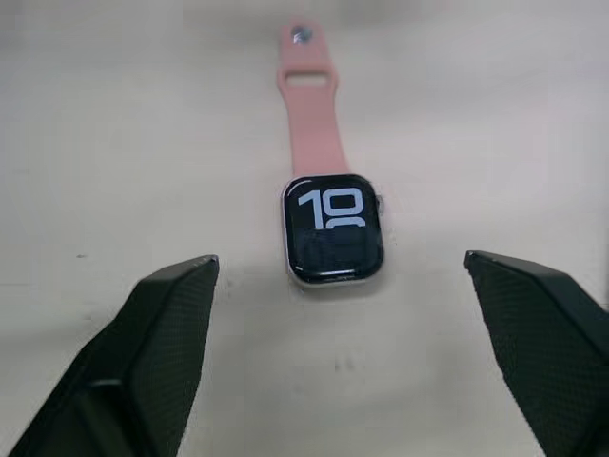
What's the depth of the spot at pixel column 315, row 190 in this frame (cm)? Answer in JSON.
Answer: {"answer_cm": 13.3}
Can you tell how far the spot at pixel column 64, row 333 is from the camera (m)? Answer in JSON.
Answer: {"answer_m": 0.118}
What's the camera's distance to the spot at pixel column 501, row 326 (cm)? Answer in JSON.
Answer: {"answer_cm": 8.7}
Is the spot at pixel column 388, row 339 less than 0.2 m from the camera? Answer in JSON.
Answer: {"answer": true}
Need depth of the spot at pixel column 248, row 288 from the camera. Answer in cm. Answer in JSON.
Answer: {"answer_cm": 12.8}
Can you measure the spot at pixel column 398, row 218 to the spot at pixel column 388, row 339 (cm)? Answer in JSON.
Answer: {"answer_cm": 4.5}
